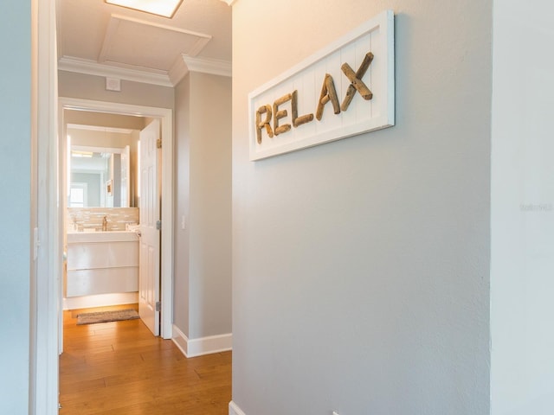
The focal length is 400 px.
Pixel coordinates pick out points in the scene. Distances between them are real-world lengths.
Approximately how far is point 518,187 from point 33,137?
1.42 m

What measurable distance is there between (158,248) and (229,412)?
6.22 feet

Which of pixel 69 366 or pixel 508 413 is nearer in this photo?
pixel 508 413

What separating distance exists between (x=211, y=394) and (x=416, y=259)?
2021 mm

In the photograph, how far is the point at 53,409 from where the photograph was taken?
1736 mm

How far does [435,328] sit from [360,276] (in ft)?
0.99

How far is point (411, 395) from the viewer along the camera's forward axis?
1.04m

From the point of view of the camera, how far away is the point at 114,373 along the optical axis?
9.45ft

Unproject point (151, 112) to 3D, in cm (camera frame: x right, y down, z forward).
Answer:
(-113, -85, 355)

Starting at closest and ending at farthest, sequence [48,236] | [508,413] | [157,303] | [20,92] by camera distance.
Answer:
1. [508,413]
2. [20,92]
3. [48,236]
4. [157,303]

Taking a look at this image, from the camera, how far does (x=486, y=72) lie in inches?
33.2

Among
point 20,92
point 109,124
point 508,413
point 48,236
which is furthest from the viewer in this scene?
point 109,124

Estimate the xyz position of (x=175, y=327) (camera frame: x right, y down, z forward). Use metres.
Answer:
(-0.92, 1.08, 3.57)

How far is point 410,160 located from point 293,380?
40.9 inches

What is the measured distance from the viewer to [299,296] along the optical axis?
1573mm

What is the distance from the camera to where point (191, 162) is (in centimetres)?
321

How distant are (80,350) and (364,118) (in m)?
3.25

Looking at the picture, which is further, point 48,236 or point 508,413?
point 48,236

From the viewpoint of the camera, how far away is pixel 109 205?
5.16 meters

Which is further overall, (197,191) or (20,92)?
(197,191)

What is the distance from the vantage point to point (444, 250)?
943mm

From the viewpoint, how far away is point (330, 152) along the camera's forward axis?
1.37 metres

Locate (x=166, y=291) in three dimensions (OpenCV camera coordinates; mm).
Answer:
(-1001, 765, 3592)
